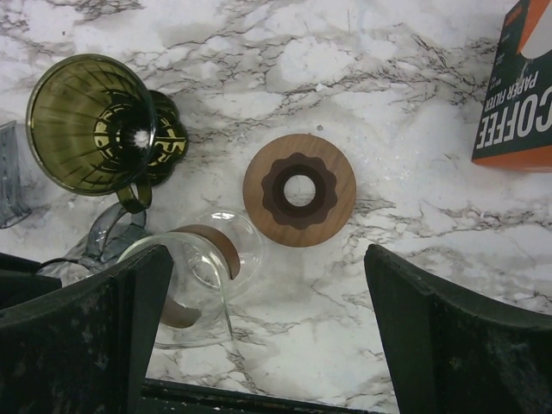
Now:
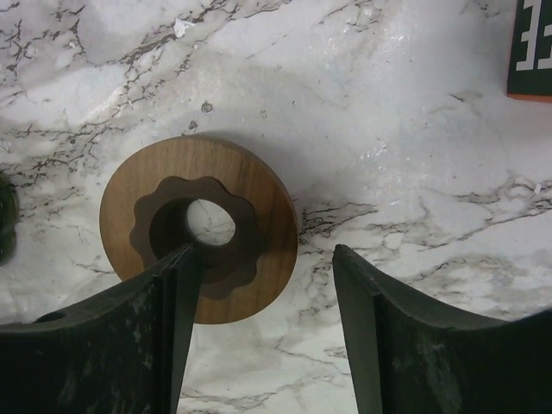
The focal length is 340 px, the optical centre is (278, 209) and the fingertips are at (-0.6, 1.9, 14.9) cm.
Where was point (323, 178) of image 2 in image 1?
[370, 182]
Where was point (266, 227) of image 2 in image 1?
[339, 192]
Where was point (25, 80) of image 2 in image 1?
[226, 88]
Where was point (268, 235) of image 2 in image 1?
[339, 198]
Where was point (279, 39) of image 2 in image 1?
[366, 105]
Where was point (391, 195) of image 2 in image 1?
[404, 200]
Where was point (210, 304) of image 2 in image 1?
[292, 231]
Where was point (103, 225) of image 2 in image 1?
[249, 170]
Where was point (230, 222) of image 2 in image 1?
[312, 193]
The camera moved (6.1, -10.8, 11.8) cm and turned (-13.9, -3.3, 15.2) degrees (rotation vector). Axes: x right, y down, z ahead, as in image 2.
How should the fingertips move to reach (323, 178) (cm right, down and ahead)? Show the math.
In image 1: (370, 182)
Lens distortion: small
Without the rotation = (370, 182) rotated by (13.9, 3.3, -15.2) degrees = (375, 67)
Disparity in y = 67 - 178 = -111 px
Pixels from centre = 67 - 209 = -142 px
Depth = (focal length · move down - pixels from centre · move ahead) / disparity = (340 · (-10.8) - (-142) · 11.8) / (-111) = (-3672 - (-1675.6)) / (-111) = -1996.4 / (-111) = 18.0 cm
Right of the camera = (x - centre x) · depth / focal length = (323 - 278) · 18.0 / 340 = 2.4 cm
Down from the camera = (y - centre y) · depth / focal length = (178 - 209) · 18.0 / 340 = -1.6 cm
Offset = (right, down, depth) - fingertips = (2.4, -1.6, 18.0) - (-0.6, 1.9, 14.9) = (3.0, -3.5, 3.1) cm
Is that point where the fingertips would close? no
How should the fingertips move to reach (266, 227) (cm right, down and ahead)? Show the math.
In image 1: (339, 192)
Lens distortion: small
Without the rotation = (339, 192) rotated by (13.9, 3.3, -15.2) degrees = (344, 87)
Disparity in y = 87 - 227 = -140 px
Pixels from centre = 87 - 209 = -122 px
Depth = (focal length · move down - pixels from centre · move ahead) / disparity = (340 · (-10.8) - (-122) · 11.8) / (-140) = (-3672 - (-1439.6)) / (-140) = -2232.4 / (-140) = 15.9 cm
Right of the camera = (x - centre x) · depth / focal length = (266 - 278) · 15.9 / 340 = -0.6 cm
Down from the camera = (y - centre y) · depth / focal length = (227 - 209) · 15.9 / 340 = 0.8 cm
Offset = (right, down, depth) - fingertips = (-0.6, 0.8, 15.9) - (-0.6, 1.9, 14.9) = (0.0, -1.1, 1.0) cm
Is that point where the fingertips would close? maybe
